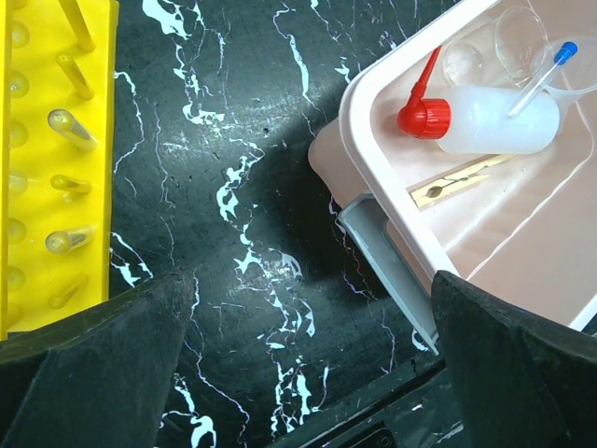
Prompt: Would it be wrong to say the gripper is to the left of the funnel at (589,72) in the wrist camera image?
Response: no

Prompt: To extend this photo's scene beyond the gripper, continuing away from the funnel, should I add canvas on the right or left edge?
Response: left

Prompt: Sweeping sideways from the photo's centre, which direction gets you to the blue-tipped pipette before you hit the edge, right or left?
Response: right

